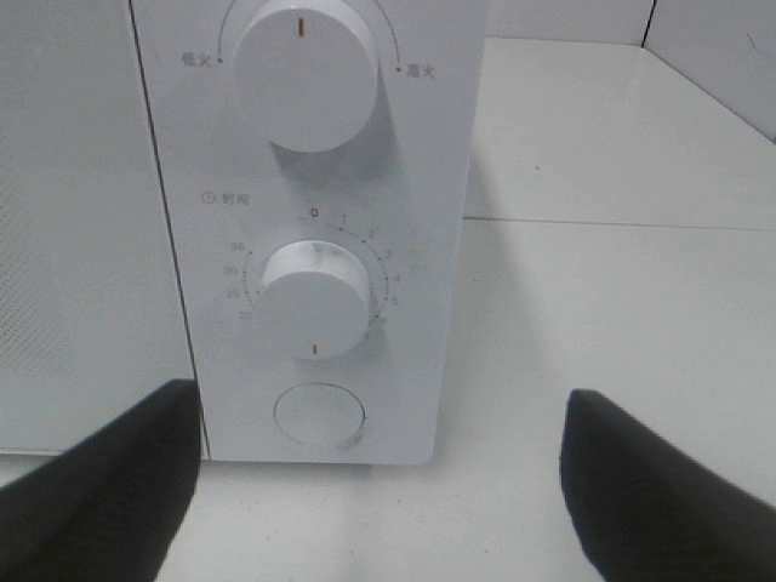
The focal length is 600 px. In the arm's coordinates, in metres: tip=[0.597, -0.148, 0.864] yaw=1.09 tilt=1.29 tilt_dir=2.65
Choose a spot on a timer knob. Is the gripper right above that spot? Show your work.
Timer knob: at (313, 297)
Going straight down, the gripper lands: below the image
Error right in the image: about -0.021 m
Error up in the image: about 0.068 m
Image right, in the arm's axes = (cos(yaw), sin(yaw)) = (cos(1.09), sin(1.09)) = (0.462, 0.887)
Image up, in the arm's axes = (-sin(yaw), cos(yaw)) = (-0.887, 0.462)
Move = error right * image right + error up * image up = -0.021 * (0.462, 0.887) + 0.068 * (-0.887, 0.462) = (-0.070, 0.013) m
New position = tip + move = (0.597, -0.148) + (-0.070, 0.013) = (0.527, -0.135) m
Distance to move = sqrt((-0.070)^2 + 0.013^2) = 0.071 m
Lined up (within 0.02 m)? 0.071 >= 0.02, so no
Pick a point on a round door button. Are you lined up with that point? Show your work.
Round door button: at (318, 414)
Going straight down, the gripper lands: below the image
Error right in the image: about -0.021 m
Error up in the image: about 0.081 m
Image right, in the arm's axes = (cos(yaw), sin(yaw)) = (cos(1.09), sin(1.09)) = (0.462, 0.887)
Image up, in the arm's axes = (-sin(yaw), cos(yaw)) = (-0.887, 0.462)
Move = error right * image right + error up * image up = -0.021 * (0.462, 0.887) + 0.081 * (-0.887, 0.462) = (-0.082, 0.019) m
New position = tip + move = (0.597, -0.148) + (-0.082, 0.019) = (0.515, -0.129) m
Distance to move = sqrt((-0.082)^2 + 0.019^2) = 0.084 m
Lined up (within 0.02 m)? 0.084 >= 0.02, so no
